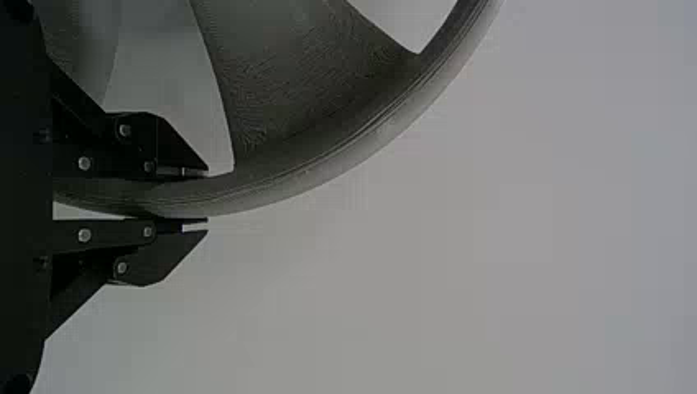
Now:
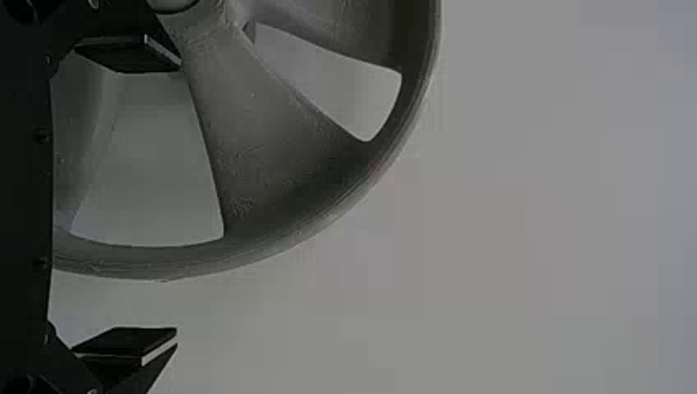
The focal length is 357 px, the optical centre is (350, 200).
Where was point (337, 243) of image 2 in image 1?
[365, 168]
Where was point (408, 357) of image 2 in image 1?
[443, 302]
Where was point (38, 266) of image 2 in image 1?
on the gripper
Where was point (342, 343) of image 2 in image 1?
[368, 283]
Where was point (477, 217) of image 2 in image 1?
[534, 141]
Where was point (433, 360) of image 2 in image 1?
[472, 307]
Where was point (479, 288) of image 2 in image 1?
[531, 226]
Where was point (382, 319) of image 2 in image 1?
[414, 257]
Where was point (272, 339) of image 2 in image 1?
[288, 275]
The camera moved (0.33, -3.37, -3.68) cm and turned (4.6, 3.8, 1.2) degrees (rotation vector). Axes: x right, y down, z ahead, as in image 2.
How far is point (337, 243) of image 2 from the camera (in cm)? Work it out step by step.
In image 1: (365, 168)
Lens distortion: small
With the camera's turn undone = (365, 168) rotated by (-4.6, -3.8, -1.2) degrees = (341, 197)
Disparity in y = 197 - 243 = -46 px
Pixels from centre = 197 - 200 = -3 px
Depth = (focal length * move down - pixels from centre * move ahead) / disparity = (357 * (-3.37) - (-3) * (-3.68)) / (-46) = (-1203.09 - 11.04) / (-46) = -1214.13 / (-46) = 26.4 cm
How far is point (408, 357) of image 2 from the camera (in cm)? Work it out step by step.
In image 1: (443, 302)
Lens distortion: small
With the camera's turn undone = (443, 302) rotated by (-4.6, -3.8, -1.2) degrees = (423, 330)
Disparity in y = 330 - 357 = -27 px
Pixels from centre = 330 - 200 = 130 px
Depth = (focal length * move down - pixels from centre * move ahead) / disparity = (357 * (-3.37) - 130 * (-3.68)) / (-27) = (-1203.09 - (-478.4)) / (-27) = -724.69 / (-27) = 26.8 cm
